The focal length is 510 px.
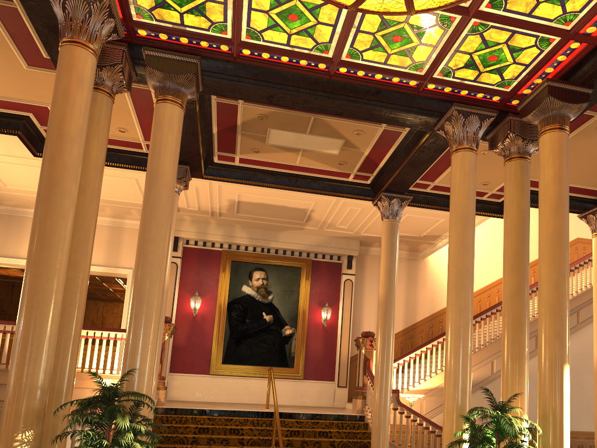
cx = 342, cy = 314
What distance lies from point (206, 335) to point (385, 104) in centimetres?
864

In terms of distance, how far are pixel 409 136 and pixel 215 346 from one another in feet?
26.1

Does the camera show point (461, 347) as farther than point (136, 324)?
Yes

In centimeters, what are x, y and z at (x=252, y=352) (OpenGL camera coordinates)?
(-235, -105, -1392)

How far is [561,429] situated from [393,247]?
514 cm

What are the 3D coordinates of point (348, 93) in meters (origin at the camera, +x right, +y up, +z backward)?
(0.10, 3.01, -6.90)

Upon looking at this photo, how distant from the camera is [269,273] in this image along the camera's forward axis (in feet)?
47.0

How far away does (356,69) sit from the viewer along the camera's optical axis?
21.5 ft

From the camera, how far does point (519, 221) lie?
6.97m

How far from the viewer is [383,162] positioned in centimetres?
929

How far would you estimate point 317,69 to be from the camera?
669 cm

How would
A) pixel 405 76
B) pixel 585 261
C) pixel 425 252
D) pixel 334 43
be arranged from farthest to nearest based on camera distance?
pixel 425 252 > pixel 585 261 > pixel 405 76 > pixel 334 43

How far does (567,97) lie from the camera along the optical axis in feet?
20.5

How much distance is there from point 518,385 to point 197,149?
6321 mm

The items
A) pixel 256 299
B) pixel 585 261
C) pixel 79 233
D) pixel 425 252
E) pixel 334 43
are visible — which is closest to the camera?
pixel 79 233

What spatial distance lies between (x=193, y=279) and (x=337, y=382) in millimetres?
4933

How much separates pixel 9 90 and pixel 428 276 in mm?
11387

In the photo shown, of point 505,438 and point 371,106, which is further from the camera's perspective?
point 371,106

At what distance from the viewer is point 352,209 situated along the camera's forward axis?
1221 cm

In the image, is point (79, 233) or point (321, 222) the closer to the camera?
point (79, 233)

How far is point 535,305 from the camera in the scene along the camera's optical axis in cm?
1448

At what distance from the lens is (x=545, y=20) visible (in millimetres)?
5637

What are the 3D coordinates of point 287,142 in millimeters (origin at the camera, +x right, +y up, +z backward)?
(-917, 2974, -8752)
